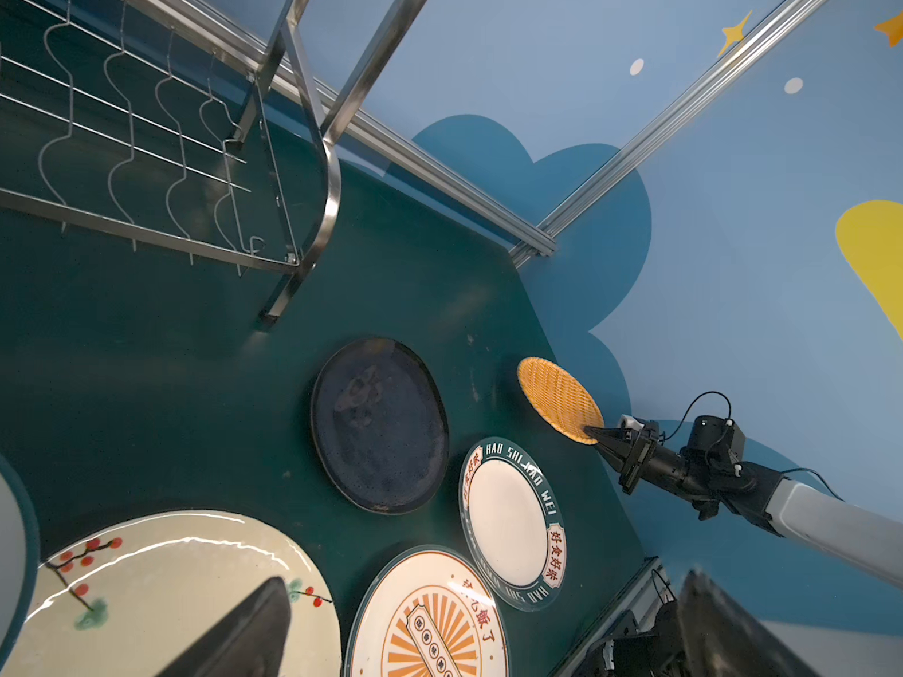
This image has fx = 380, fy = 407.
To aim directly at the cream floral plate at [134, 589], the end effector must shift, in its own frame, down.
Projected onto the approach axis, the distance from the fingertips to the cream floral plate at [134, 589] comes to 85mm.
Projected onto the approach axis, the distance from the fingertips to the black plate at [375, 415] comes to 278mm.
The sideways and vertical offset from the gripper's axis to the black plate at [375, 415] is 109mm to the left and 133mm down.
